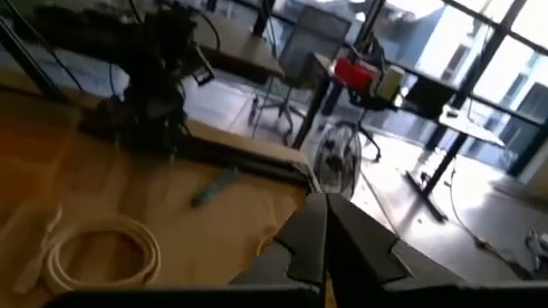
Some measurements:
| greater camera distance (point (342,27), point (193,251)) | point (342,27) |
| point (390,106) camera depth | 2.5 m |
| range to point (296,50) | 3.2 m |
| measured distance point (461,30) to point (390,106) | 2.1 m |
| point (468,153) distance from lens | 4.7 m |
